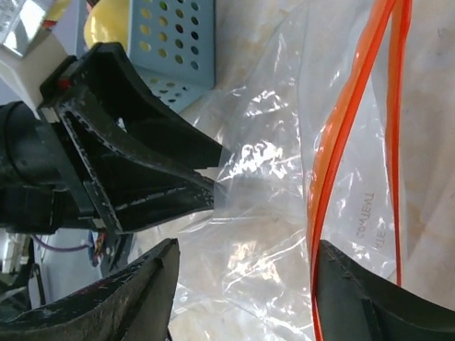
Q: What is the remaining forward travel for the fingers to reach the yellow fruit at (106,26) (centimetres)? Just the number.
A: 21.2
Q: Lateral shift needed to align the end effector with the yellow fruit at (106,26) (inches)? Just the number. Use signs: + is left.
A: 4.6
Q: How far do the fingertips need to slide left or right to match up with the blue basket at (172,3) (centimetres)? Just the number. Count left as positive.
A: 6.7
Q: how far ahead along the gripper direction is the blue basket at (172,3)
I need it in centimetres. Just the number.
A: 24.6
